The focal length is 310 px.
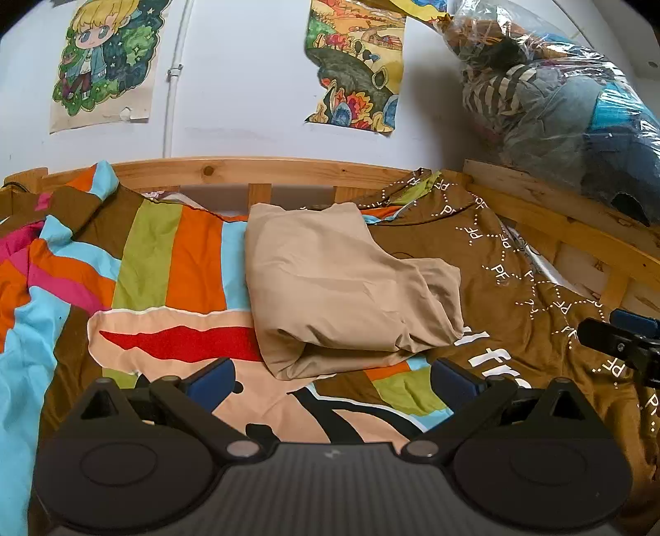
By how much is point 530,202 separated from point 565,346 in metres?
0.380

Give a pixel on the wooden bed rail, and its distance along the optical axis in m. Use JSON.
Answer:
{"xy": [248, 169], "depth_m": 0.571}

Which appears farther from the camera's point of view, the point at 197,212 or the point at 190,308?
the point at 197,212

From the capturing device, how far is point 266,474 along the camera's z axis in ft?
0.163

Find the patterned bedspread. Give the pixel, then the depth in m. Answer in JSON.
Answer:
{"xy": [165, 264], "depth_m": 0.415}

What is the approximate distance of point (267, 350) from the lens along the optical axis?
32.1 centimetres

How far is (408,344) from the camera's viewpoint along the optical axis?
1.135 ft

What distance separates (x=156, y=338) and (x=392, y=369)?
0.957 feet

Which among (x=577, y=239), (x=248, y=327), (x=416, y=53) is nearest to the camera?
(x=248, y=327)

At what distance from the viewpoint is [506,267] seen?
1.693 ft

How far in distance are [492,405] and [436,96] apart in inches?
34.66

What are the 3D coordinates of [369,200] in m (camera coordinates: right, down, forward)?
(0.074, -0.178, 0.668)

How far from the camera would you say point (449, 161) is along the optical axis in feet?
2.700

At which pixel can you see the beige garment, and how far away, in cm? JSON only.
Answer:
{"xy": [347, 289], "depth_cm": 34.4}

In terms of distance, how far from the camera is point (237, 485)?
4.5 centimetres

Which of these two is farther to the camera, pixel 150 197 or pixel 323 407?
pixel 150 197

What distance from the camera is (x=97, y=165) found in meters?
0.360

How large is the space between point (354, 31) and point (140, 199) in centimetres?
61.5

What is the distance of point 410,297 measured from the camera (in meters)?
0.379

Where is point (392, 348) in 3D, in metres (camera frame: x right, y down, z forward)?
(0.061, 0.075, 0.327)
